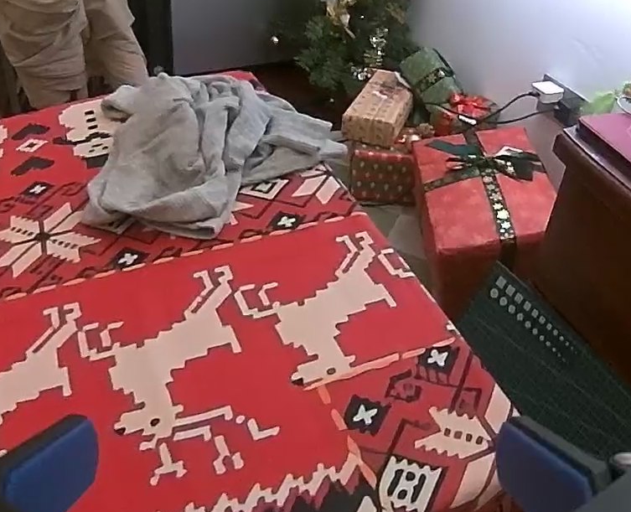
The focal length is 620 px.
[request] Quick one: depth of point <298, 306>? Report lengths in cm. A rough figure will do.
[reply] 44 cm
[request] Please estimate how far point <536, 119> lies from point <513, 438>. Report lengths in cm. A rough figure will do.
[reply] 122 cm
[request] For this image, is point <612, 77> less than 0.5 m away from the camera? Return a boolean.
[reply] false
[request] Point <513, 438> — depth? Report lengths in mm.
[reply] 116 mm
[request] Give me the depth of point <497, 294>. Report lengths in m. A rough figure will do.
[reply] 0.86 m
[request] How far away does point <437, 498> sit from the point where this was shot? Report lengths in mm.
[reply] 324 mm
